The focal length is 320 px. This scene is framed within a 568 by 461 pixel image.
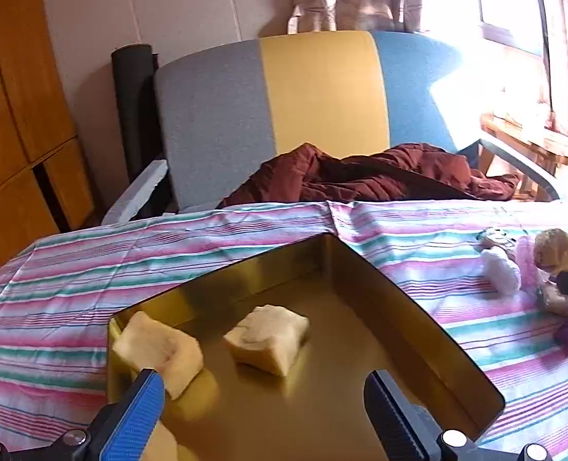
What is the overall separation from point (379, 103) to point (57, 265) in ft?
3.338

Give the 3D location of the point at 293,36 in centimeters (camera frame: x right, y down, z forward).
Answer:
(4.3, -66.0, 93.4)

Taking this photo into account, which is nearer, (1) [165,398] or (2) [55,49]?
(1) [165,398]

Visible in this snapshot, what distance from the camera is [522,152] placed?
96.4 centimetres

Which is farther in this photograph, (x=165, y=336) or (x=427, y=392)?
(x=165, y=336)

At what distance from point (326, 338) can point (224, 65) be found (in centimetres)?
96.5

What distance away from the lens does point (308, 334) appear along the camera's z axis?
1.028 feet

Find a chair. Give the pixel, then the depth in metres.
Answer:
(316,95), 0.971 metres

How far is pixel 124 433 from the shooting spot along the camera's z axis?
2.73 inches

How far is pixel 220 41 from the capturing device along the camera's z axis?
43.70 inches

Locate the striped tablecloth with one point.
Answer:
[53, 297]

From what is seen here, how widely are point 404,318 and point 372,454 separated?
0.427 ft

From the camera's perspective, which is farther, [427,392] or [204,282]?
[204,282]

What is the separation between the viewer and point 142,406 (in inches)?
3.28

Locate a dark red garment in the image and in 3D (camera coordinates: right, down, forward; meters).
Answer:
(374,172), at (0.193, -0.129, 0.662)

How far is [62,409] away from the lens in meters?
0.248

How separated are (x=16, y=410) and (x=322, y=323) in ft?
1.311

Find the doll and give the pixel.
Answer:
(554, 255)

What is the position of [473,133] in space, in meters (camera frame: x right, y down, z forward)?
(0.702, -0.391, 1.002)

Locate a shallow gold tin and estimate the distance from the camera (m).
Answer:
[322, 431], 0.219 m

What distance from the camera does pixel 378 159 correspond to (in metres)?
0.674

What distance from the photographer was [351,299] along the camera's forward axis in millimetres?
347
